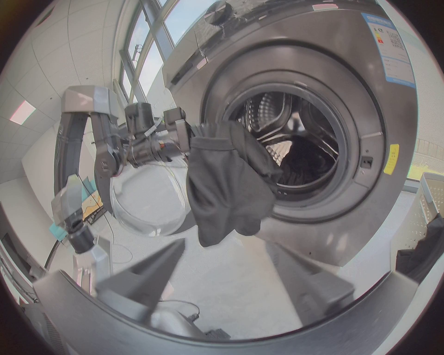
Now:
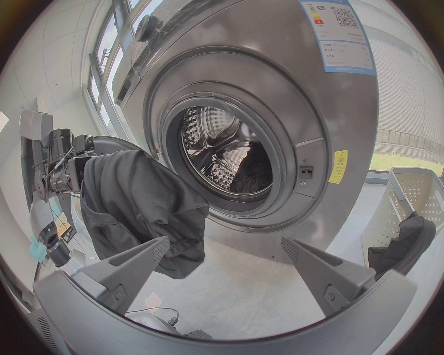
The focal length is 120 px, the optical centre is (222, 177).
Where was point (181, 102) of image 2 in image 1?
[256, 86]
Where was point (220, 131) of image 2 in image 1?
[266, 124]
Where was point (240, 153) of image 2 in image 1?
[283, 147]
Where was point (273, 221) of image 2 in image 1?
[324, 213]
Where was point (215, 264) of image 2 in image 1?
[248, 257]
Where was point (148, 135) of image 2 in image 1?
[203, 119]
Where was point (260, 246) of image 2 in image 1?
[301, 240]
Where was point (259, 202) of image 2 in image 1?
[312, 193]
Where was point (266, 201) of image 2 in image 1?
[324, 190]
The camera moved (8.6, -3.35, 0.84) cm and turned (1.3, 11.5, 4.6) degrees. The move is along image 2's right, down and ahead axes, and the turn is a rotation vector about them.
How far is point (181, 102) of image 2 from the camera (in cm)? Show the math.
Same point in image 1: (256, 86)
Lens distortion: too large to triangulate
Depth ≈ 19.5 cm
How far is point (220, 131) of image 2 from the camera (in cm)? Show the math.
Same point in image 1: (266, 124)
Lens distortion: too large to triangulate
Depth ≈ 54.0 cm
